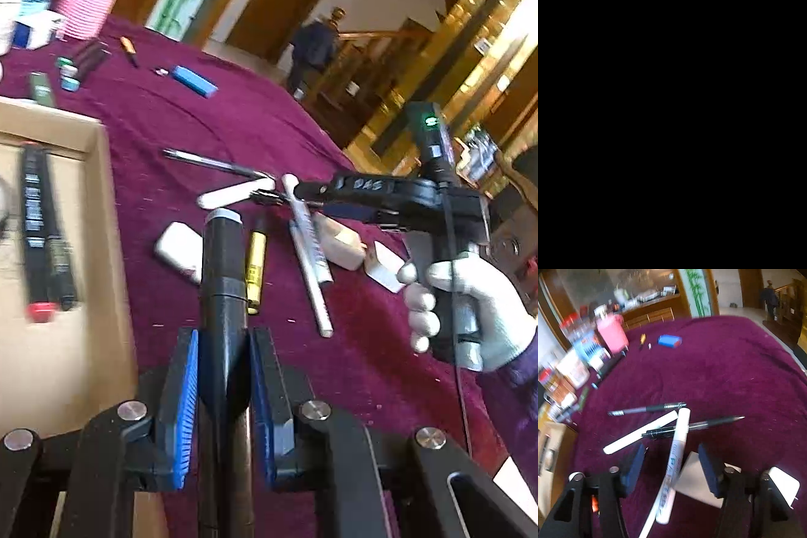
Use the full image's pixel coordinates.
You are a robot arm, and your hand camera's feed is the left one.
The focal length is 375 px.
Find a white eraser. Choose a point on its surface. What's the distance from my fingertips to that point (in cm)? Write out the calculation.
Where the fingertips would meet: pixel (222, 335), depth ≈ 13.1 cm
White eraser: pixel (178, 250), depth ≈ 25.2 cm
Ahead = object depth − fingertip depth = 25.2 − 13.1 = 12.1 cm
Right of the fingertips ≈ -3.0 cm
Down from the fingertips ≈ -2.7 cm
Straight-line distance = √(ahead² + right² + down²) = √(12.1² + (-3.0)² + (-2.7)²) = 12.8 cm
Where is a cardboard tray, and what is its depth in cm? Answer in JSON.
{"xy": [105, 219], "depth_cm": 20.9}
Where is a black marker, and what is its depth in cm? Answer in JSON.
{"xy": [223, 293], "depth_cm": 12.4}
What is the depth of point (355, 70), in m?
3.421
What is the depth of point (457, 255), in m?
0.242
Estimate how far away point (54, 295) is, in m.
0.183
